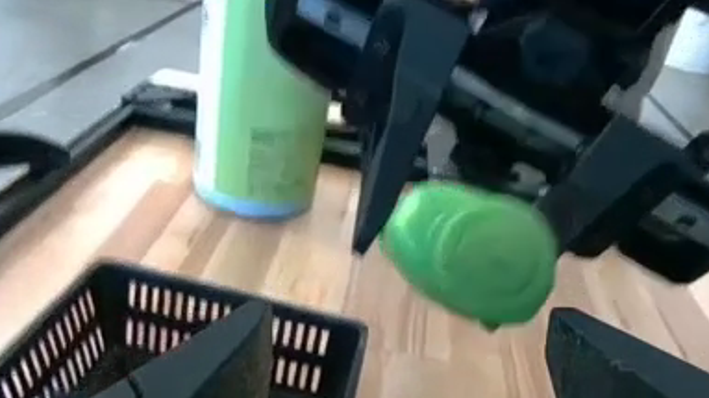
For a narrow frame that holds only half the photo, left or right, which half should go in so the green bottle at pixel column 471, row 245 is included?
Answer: Right.
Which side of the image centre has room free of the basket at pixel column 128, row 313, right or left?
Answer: Right.
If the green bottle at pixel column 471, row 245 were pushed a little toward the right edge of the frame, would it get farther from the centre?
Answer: Yes.
